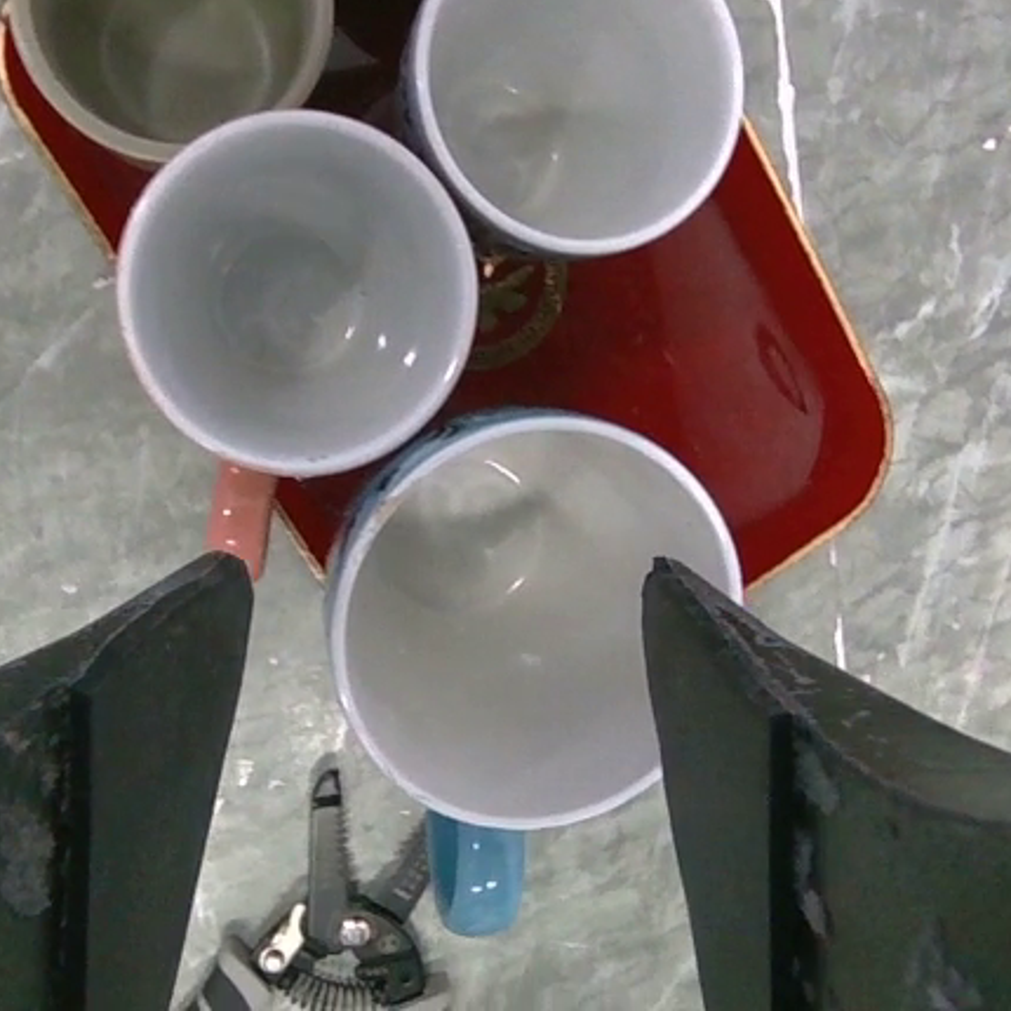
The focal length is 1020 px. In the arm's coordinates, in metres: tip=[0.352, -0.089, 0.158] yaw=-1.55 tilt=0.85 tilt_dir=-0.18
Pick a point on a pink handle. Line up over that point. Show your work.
Pink handle: pixel (245, 487)
Going straight down, the gripper lands at: (350, 483)
Gap right in the image ≈ -0.028 m
Gap up in the image ≈ 0.006 m
Image right, in the arm's axes = (cos(yaw), sin(yaw)) = (cos(-1.55), sin(-1.55)) = (0.021, -1.000)
Image up, in the arm's axes = (-sin(yaw), cos(yaw)) = (1.000, 0.021)
Move = gap right * image right + gap up * image up = -0.028 * (0.021, -1.000) + 0.006 * (1.000, 0.021) = (0.005, 0.028) m
New position = tip + move = (0.352, -0.089) + (0.005, 0.028) = (0.357, -0.061) m
Distance to move = sqrt(0.005^2 + 0.028^2) = 0.028 m
Lined up before the move (within 0.02 m)? 0.028 >= 0.02, so no
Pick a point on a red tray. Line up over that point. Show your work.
Red tray: pixel (680, 339)
Going straight down, the gripper lands at: (350, 483)
Gap right in the image ≈ 0.099 m
Gap up in the image ≈ 0.042 m
Image right, in the arm's axes = (cos(yaw), sin(yaw)) = (cos(-1.55), sin(-1.55)) = (0.021, -1.000)
Image up, in the arm's axes = (-sin(yaw), cos(yaw)) = (1.000, 0.021)
Move = gap right * image right + gap up * image up = 0.099 * (0.021, -1.000) + 0.042 * (1.000, 0.021) = (0.044, -0.098) m
New position = tip + move = (0.352, -0.089) + (0.044, -0.098) = (0.396, -0.187) m
Distance to move = sqrt(0.044^2 + (-0.098)^2) = 0.107 m
Lined up before the move (within 0.02 m)? 0.107 >= 0.02, so no
